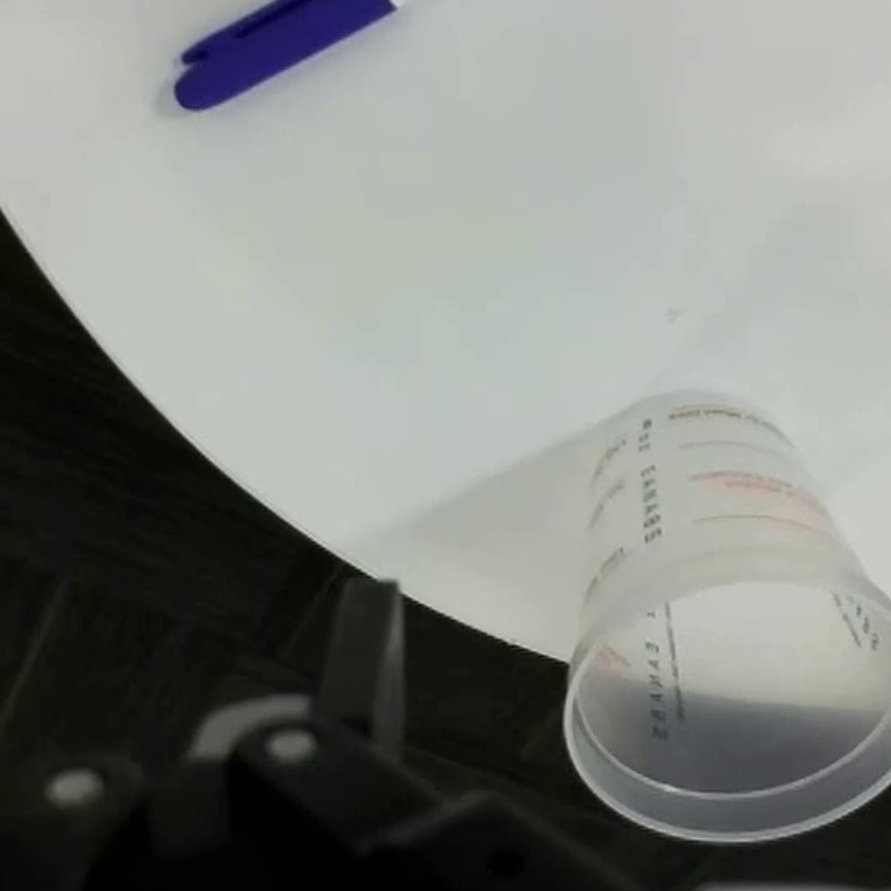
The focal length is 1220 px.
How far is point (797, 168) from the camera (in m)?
0.342
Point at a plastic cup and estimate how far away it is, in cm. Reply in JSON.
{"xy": [747, 669], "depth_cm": 35.5}
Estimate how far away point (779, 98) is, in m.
0.331
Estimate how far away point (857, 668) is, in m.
0.320
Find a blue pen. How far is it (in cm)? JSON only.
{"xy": [328, 10], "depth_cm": 31.0}
